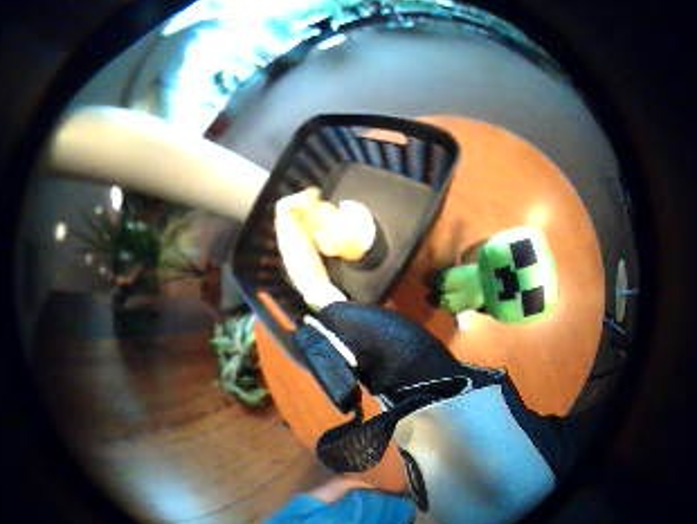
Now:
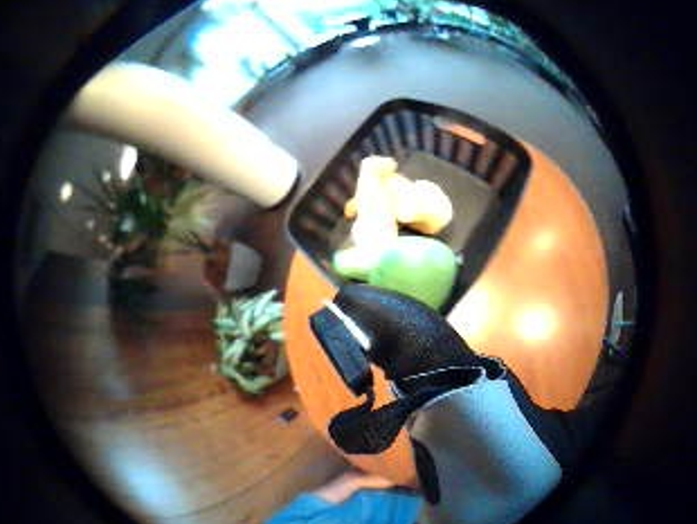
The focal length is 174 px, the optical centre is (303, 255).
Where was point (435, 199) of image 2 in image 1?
[354, 217]
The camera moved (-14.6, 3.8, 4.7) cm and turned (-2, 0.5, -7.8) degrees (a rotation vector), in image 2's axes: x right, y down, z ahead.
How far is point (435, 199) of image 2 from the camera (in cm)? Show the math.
In image 1: (354, 217)
Lens distortion: too large to triangulate
Estimated depth ≈ 27.2 cm
